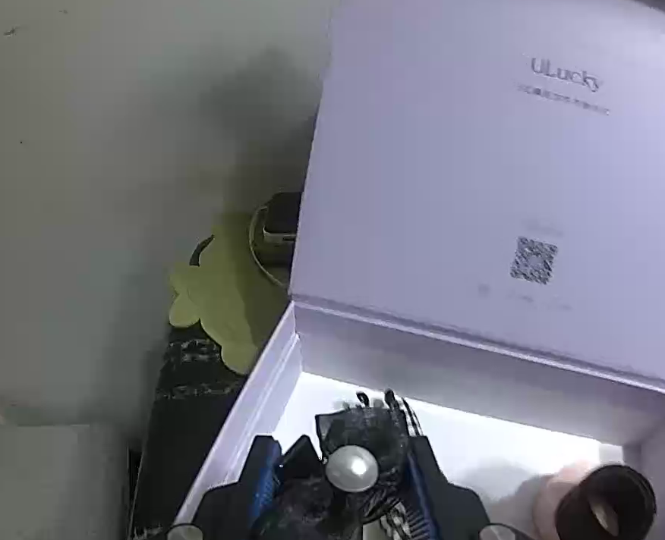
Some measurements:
the spot at pixel [209, 514] depth (from camera) (centimeters)	8.1
the spot at pixel [154, 3] vs the spot at pixel [92, 274] nearer	spot at pixel [154, 3]
the spot at pixel [578, 258] or the spot at pixel [163, 56] in front	spot at pixel [578, 258]
depth of the spot at pixel [212, 80] (centimeters)	31.4
distance from the spot at pixel [92, 274] to the spot at pixel [163, 56] (centimeters)	22.9
camera range to the spot at pixel [324, 510] (centimeters)	8.9
